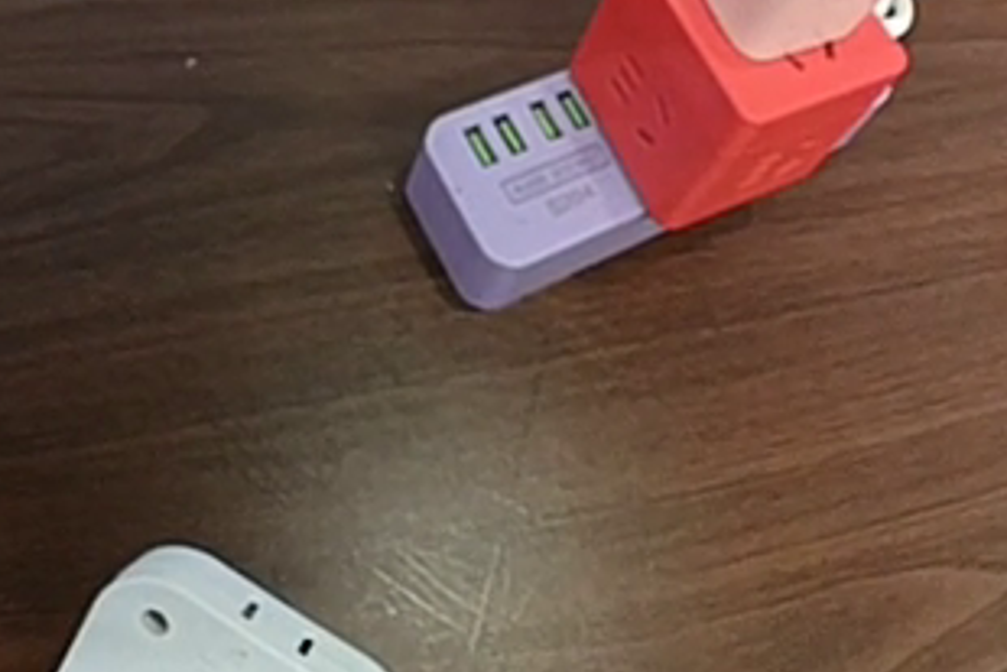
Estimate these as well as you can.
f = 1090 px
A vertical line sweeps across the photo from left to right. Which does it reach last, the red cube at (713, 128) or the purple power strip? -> The red cube.
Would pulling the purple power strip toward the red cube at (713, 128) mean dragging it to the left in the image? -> No.
